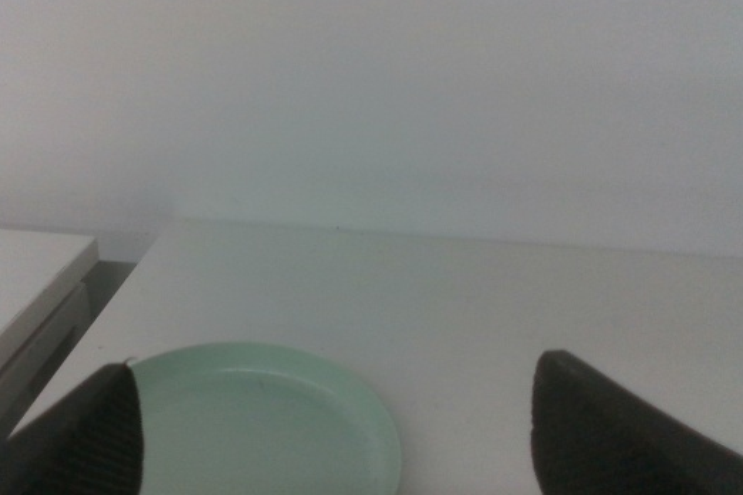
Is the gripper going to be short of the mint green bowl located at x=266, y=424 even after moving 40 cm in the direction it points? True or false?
false
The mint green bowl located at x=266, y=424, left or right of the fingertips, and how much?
3.4 cm to the left
